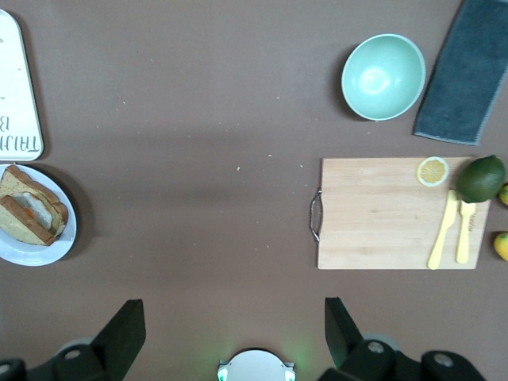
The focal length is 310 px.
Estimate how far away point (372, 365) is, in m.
0.10
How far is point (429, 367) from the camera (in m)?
0.09
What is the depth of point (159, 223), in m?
0.64
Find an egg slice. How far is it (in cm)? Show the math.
Position in the image: (32, 205)
Edges: (21, 193), (51, 225)
Size in pixels = sqrt((51 - 21)^2 + (225 - 193)^2) = 44 px
Physical size: about 8.2 cm
Distance = focal length * physical size / size in pixels = 310 * 8.2 / 44 = 57.8 cm
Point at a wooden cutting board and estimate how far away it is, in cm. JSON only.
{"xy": [382, 217], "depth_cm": 60.9}
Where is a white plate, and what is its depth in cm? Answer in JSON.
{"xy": [20, 253], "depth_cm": 64.6}
